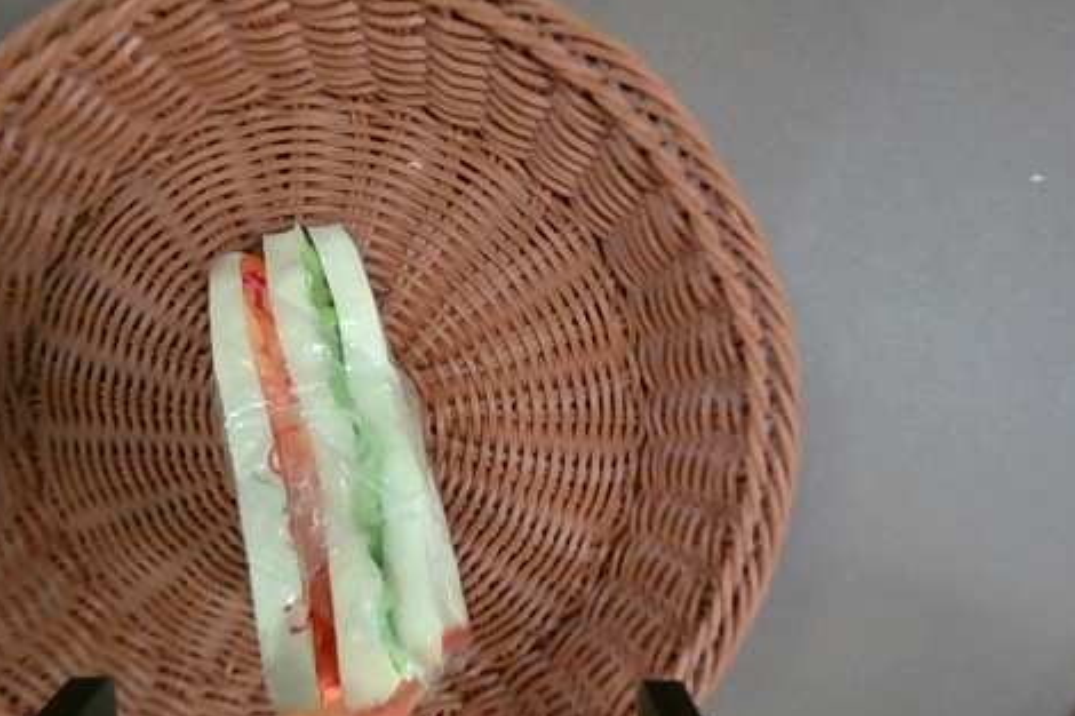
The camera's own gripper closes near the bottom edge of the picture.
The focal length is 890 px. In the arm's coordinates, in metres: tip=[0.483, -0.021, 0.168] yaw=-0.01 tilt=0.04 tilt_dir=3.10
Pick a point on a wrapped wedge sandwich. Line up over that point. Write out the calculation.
Wrapped wedge sandwich: at (332, 504)
Spot straight below the gripper: (407, 588)
Offset right in the picture ≈ -0.020 m
Offset up in the picture ≈ 0.017 m
Picture right, in the arm's axes = (cos(yaw), sin(yaw)) = (cos(-0.01), sin(-0.01)) = (1.000, -0.010)
Picture up, in the arm's axes = (-sin(yaw), cos(yaw)) = (0.010, 1.000)
Move = offset right * picture right + offset up * picture up = -0.020 * (1.000, -0.010) + 0.017 * (0.010, 1.000) = (-0.020, 0.017) m
Target = tip + move = (0.483, -0.021) + (-0.020, 0.017) = (0.463, -0.004) m
Length of the move = sqrt((-0.020)^2 + 0.017^2) = 0.026 m
Lined up before the move (within 0.02 m)? 0.026 >= 0.02, so no
